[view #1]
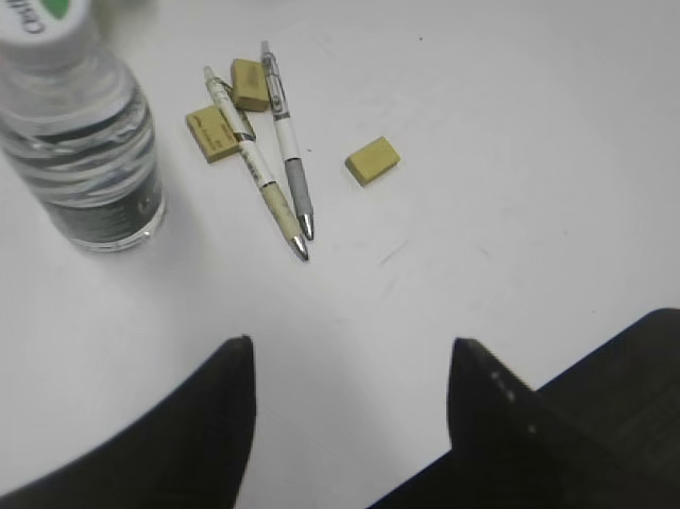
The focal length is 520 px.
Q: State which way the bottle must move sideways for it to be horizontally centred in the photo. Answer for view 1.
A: right
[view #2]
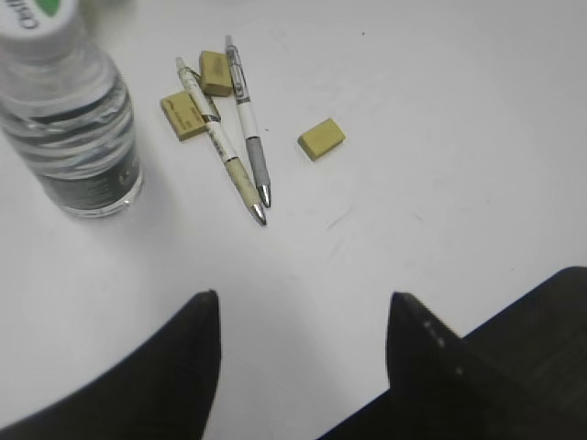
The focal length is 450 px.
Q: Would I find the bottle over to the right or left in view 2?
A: left
